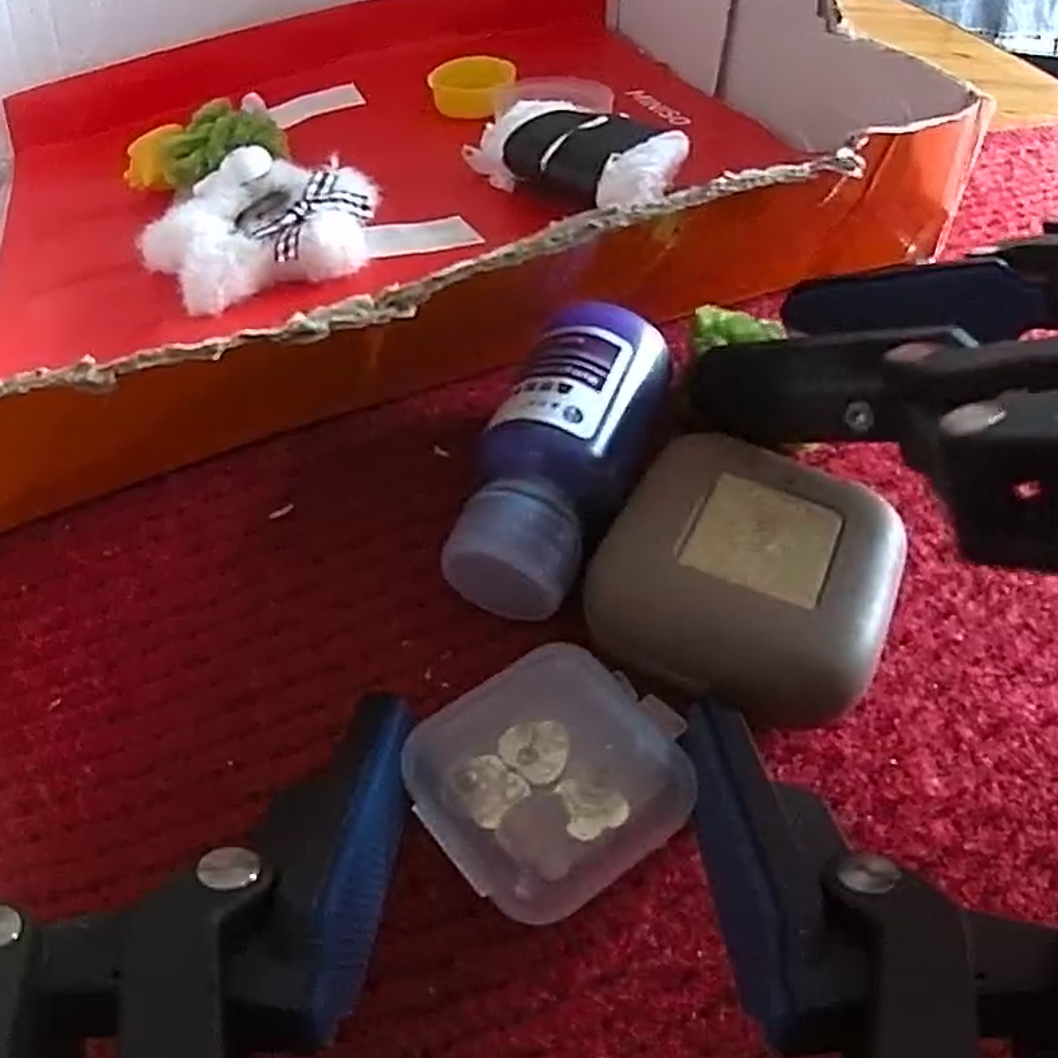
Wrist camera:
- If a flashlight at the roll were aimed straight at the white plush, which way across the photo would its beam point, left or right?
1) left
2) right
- 1)
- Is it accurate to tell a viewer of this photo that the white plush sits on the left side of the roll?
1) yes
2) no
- 1)
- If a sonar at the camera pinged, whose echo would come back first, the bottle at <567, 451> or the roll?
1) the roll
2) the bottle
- 2)
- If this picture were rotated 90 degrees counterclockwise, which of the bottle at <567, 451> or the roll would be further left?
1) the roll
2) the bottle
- 1)
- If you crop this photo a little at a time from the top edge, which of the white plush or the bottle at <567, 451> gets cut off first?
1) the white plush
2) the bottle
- 1)
